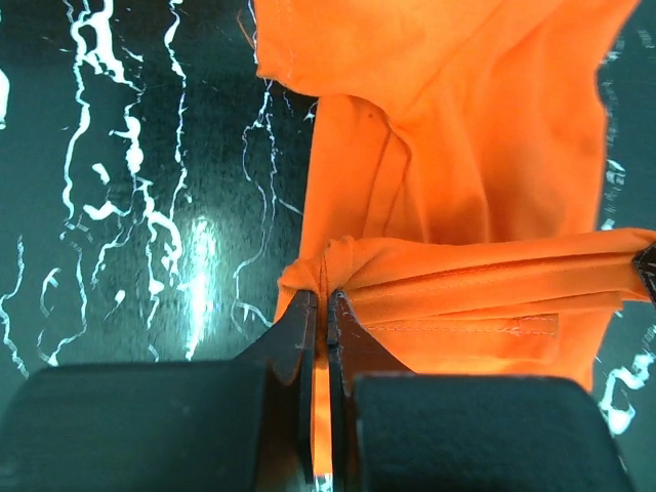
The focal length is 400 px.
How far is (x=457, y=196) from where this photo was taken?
199mm

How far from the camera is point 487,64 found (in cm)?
19.2

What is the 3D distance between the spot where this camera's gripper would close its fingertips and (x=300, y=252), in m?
0.070

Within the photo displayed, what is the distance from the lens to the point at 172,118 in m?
0.209

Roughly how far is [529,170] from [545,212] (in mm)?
23

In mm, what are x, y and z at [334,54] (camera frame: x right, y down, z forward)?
(2, -93, 190)

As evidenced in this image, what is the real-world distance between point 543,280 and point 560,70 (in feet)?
0.366

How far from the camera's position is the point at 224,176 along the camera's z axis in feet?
0.704

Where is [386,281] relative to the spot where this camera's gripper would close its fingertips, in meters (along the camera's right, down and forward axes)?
(0.024, -0.007, 0.007)

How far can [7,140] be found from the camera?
0.683ft

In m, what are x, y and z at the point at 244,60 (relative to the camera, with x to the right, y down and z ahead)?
(-0.044, -0.098, 0.207)

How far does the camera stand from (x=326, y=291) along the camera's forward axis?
13.9cm

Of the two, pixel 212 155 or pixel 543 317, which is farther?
pixel 212 155

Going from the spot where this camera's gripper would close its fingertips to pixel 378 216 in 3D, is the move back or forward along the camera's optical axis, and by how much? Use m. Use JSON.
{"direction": "forward", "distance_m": 0.058}

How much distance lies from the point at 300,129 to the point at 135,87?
0.089 metres

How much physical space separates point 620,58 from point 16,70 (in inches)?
12.49

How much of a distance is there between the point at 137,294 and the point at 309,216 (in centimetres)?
10.6

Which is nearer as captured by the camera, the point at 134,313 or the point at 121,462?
the point at 121,462

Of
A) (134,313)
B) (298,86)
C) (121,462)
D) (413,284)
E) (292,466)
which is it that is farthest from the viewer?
(134,313)

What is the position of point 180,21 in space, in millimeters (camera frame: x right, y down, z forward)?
(-76, -117, 203)

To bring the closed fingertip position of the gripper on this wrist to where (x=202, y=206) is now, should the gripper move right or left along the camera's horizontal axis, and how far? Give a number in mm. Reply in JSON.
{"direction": "left", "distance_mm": 67}

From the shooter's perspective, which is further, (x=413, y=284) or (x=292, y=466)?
(x=413, y=284)

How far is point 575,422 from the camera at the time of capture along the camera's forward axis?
31 millimetres

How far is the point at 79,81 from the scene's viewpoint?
20.5cm

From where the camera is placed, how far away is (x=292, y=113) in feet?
0.692

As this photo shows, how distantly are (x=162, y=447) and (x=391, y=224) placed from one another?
183 mm

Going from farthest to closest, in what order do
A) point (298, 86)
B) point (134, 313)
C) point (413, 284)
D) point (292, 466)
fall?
1. point (134, 313)
2. point (298, 86)
3. point (413, 284)
4. point (292, 466)
